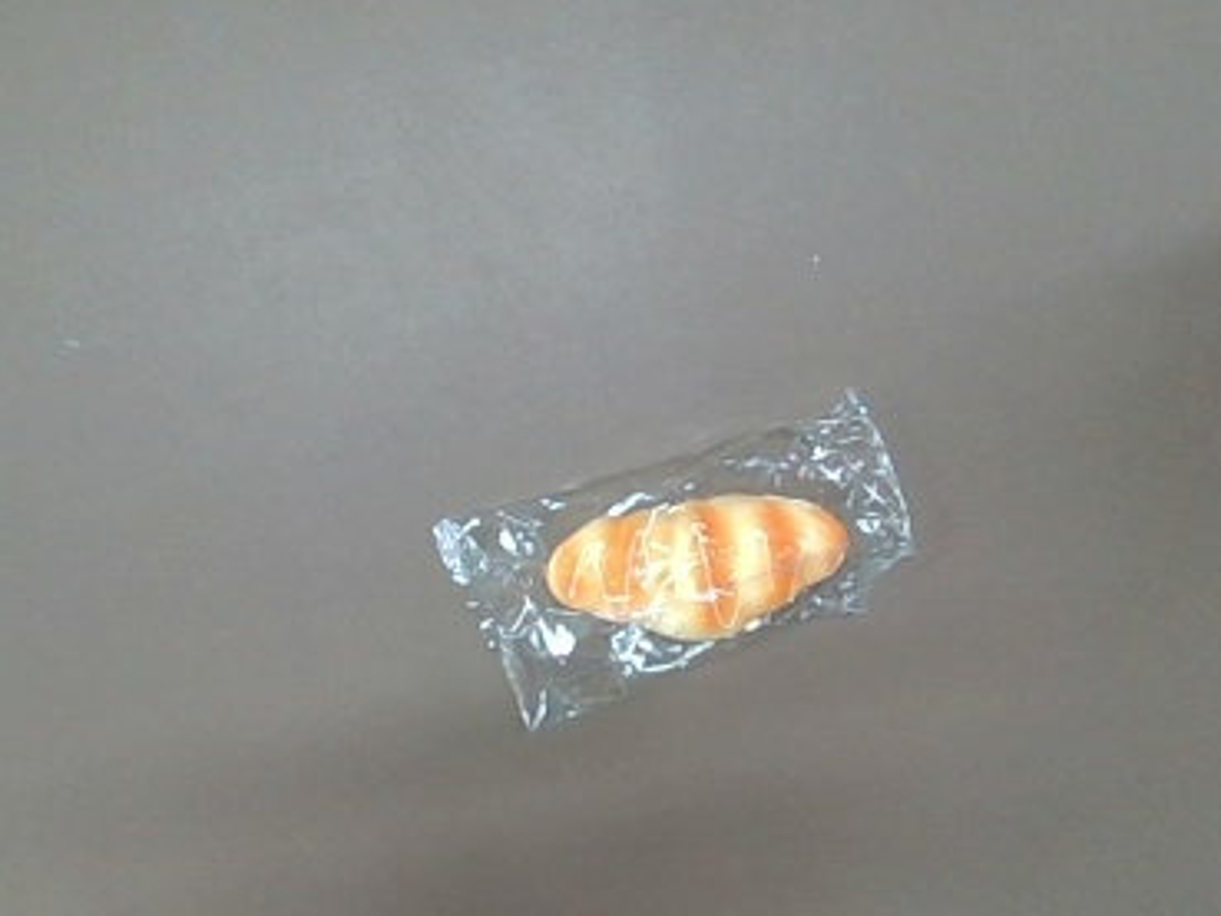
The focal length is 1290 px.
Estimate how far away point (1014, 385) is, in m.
0.577
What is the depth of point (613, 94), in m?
0.554
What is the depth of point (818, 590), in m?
0.590
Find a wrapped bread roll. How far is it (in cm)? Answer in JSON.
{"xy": [693, 560], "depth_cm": 57.5}
